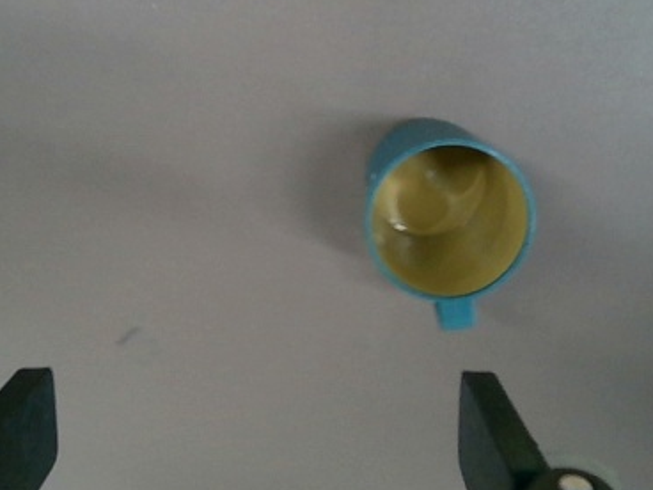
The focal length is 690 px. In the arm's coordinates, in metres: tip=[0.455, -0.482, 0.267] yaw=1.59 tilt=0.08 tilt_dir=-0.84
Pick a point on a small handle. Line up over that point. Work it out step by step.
Small handle: at (455, 311)
Going straight down, the gripper lands at: (311, 186)
Offset right in the image ~ 0.077 m
Offset up in the image ~ -0.050 m
Image right, in the arm's axes = (cos(yaw), sin(yaw)) = (cos(1.59), sin(1.59)) = (-0.019, 1.000)
Image up, in the arm's axes = (-sin(yaw), cos(yaw)) = (-1.000, -0.019)
Move = offset right * image right + offset up * image up = 0.077 * (-0.019, 1.000) + (-0.050) * (-1.000, -0.019) = (0.049, 0.078) m
Target = tip + move = (0.455, -0.482) + (0.049, 0.078) = (0.504, -0.404) m
Distance to move = sqrt(0.049**2 + 0.078**2) = 0.092 m
Lined up already (within 0.02 m)? 0.092 >= 0.02, so no
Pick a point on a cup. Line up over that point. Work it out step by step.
Cup: at (449, 203)
Going straight down, the gripper lands at: (311, 186)
Offset right in the image ~ 0.085 m
Offset up in the image ~ -0.011 m
Image right, in the arm's axes = (cos(yaw), sin(yaw)) = (cos(1.59), sin(1.59)) = (-0.019, 1.000)
Image up, in the arm's axes = (-sin(yaw), cos(yaw)) = (-1.000, -0.019)
Move = offset right * image right + offset up * image up = 0.085 * (-0.019, 1.000) + (-0.011) * (-1.000, -0.019) = (0.009, 0.085) m
Target = tip + move = (0.455, -0.482) + (0.009, 0.085) = (0.464, -0.397) m
Distance to move = sqrt(0.009**2 + 0.085**2) = 0.085 m
Lined up already (within 0.02 m)? 0.085 >= 0.02, so no
